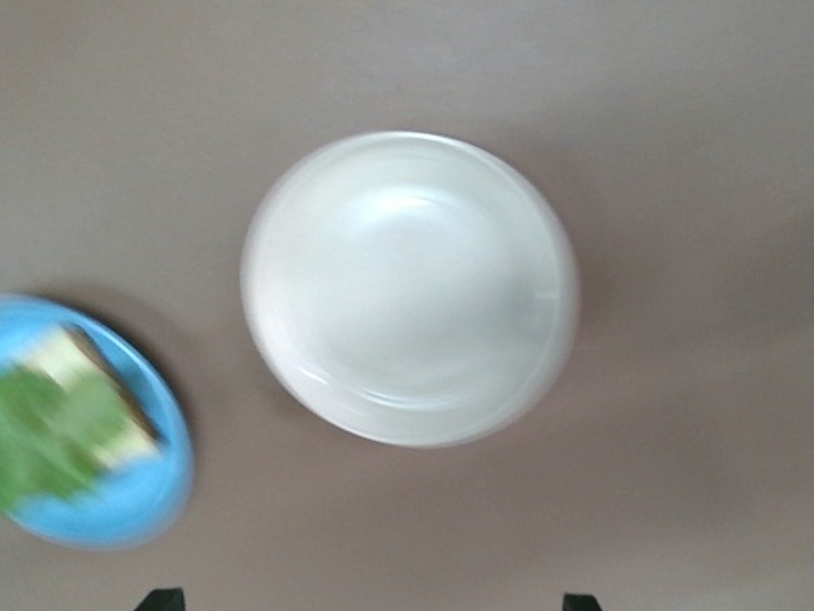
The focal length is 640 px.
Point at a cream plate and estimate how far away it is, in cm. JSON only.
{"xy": [410, 289], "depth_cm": 41.1}
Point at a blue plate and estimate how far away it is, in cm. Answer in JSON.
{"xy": [137, 496], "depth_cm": 49.1}
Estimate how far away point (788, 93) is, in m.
0.346
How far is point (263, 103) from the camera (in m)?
0.380
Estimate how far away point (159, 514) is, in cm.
49.4
